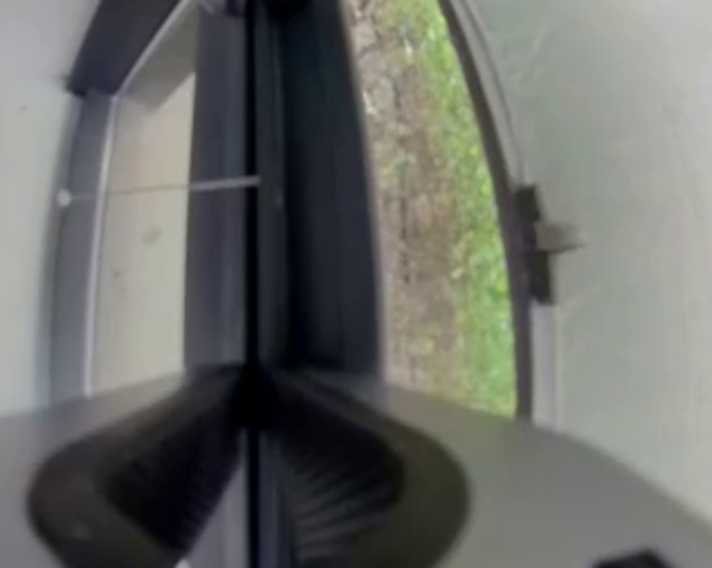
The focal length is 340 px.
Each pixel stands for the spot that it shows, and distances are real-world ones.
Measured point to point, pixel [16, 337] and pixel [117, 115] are 57.0 cm apart.
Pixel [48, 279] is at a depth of 52.6 cm.
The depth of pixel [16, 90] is 41.3 cm.
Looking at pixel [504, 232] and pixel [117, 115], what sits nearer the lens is pixel [504, 232].
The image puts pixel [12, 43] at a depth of 33.6 cm.
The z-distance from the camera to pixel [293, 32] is 12.2 cm.
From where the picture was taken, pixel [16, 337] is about 47.4 cm away.
